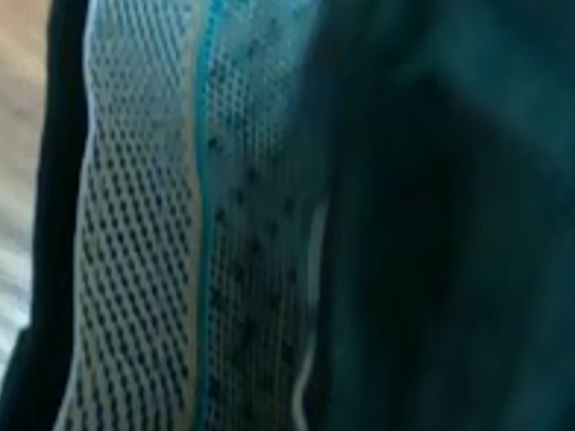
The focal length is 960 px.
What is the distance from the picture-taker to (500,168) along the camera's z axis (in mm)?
191

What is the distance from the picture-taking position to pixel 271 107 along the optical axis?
15.6 cm

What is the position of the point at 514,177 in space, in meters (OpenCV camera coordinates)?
(0.041, -0.006, 0.193)

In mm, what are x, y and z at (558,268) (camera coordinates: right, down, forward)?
(53, 11, 208)

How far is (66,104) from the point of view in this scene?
14.9 centimetres

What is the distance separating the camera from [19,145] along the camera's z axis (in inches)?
5.93

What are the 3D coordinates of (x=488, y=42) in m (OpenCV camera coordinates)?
(0.032, -0.029, 0.177)

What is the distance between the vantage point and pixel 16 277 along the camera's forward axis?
0.163m

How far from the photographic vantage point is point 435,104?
178 millimetres

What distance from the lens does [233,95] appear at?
15.0 cm

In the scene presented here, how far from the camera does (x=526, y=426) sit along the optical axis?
0.228 metres

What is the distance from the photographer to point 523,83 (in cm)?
18.3
